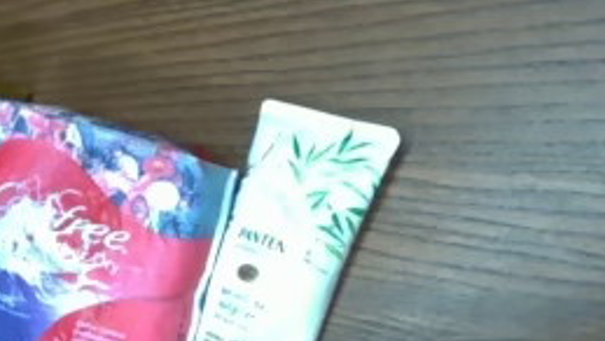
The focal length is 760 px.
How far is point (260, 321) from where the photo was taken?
0.336 metres

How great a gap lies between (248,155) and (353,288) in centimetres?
8.2

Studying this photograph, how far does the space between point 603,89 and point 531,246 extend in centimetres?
7.7

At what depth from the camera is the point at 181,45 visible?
0.409 m

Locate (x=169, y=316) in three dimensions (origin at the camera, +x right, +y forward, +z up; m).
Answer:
(-0.060, 0.338, -0.065)

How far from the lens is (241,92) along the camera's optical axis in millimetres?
394

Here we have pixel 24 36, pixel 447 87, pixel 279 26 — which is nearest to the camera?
pixel 447 87

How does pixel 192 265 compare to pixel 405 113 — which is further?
pixel 405 113

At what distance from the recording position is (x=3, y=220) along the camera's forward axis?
0.350m

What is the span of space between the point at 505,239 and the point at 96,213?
0.184m

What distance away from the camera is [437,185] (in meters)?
0.357

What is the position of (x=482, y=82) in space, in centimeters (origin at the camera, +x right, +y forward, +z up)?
(8.4, 35.7, 4.1)

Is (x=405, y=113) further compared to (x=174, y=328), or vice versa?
(x=405, y=113)

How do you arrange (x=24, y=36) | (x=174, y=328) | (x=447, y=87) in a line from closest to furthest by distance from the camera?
1. (x=174, y=328)
2. (x=447, y=87)
3. (x=24, y=36)

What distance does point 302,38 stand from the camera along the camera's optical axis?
388 mm

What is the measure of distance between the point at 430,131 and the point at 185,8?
0.151 m

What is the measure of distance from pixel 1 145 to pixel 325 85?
16.3cm

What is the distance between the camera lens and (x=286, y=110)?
37.1cm

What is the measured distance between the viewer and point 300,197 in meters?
0.346

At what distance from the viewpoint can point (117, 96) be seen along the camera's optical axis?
1.366 feet

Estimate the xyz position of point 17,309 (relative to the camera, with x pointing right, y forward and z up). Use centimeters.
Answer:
(-13.2, 34.7, -6.4)

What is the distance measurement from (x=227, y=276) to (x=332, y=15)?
142 mm

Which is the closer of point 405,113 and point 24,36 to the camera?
point 405,113
